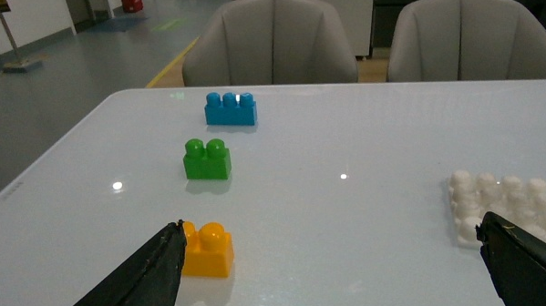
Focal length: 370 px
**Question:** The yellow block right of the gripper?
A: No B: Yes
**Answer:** A: No

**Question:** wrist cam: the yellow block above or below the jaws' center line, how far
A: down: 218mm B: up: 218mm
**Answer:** A: down: 218mm

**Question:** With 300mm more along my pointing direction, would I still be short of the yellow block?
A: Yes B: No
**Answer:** B: No

